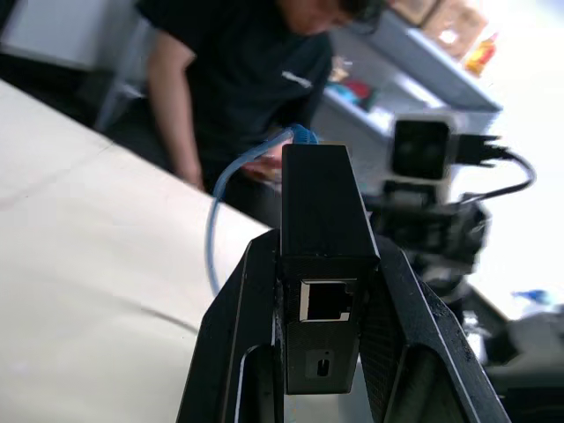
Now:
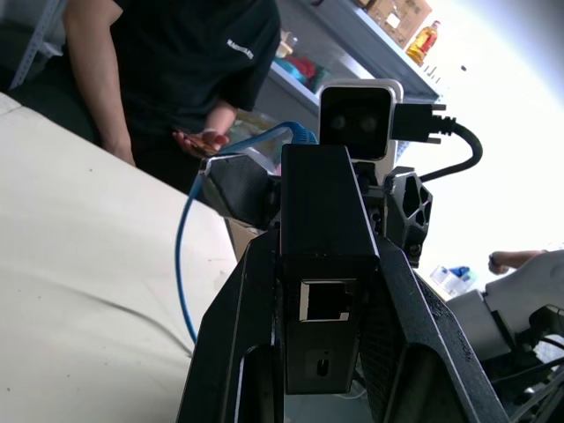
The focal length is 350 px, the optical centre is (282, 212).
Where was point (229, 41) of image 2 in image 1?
[285, 73]
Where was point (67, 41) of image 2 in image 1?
[148, 85]
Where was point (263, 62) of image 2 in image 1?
[317, 89]
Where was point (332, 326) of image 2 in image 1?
on the gripper
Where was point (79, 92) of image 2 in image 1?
[157, 128]
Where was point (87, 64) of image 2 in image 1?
[164, 103]
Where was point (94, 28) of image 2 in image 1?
[170, 72]
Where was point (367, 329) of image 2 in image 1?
on the gripper
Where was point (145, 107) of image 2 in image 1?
[212, 138]
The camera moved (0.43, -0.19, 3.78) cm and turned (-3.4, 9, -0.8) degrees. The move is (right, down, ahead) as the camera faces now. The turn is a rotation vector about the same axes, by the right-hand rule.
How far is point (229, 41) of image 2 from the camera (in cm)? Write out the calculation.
Same point in image 1: (285, 73)
Lens distortion: small
With the camera's turn undone = (285, 73) rotated by (3.4, -9, 0.8) degrees = (231, 46)
Shift in y = 46 - 41 = 5 px, too small to triangulate
Depth by eye ≈ 87.6 cm
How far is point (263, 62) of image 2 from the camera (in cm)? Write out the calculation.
Same point in image 1: (317, 89)
Lens distortion: small
With the camera's turn undone = (317, 89) rotated by (3.4, -9, 0.8) degrees = (264, 66)
Shift in y = 66 - 62 = 4 px, too small to triangulate
Depth by eye ≈ 96.4 cm
